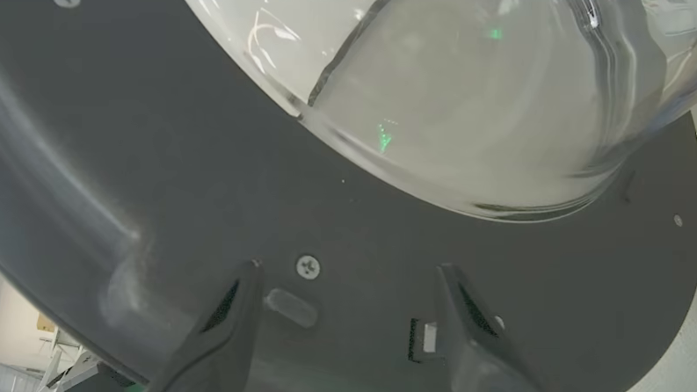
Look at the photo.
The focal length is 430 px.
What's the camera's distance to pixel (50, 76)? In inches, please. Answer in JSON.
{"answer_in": 4.8}
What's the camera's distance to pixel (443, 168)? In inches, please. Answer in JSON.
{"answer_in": 6.7}
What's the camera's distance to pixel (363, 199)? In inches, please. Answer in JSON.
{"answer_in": 6.0}
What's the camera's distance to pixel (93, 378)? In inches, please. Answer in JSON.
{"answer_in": 8.3}
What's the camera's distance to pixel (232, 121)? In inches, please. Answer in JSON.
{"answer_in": 5.6}
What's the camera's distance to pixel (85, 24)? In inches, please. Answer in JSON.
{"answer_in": 5.3}
